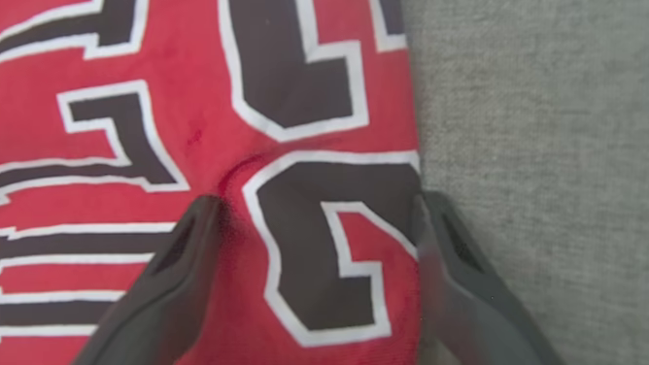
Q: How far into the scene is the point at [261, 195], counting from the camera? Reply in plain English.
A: The point at [261, 195] is at a depth of 9.2 cm.
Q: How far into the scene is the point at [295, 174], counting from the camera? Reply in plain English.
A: The point at [295, 174] is at a depth of 9.3 cm.
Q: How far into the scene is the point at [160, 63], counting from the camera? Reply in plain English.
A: The point at [160, 63] is at a depth of 9.9 cm.
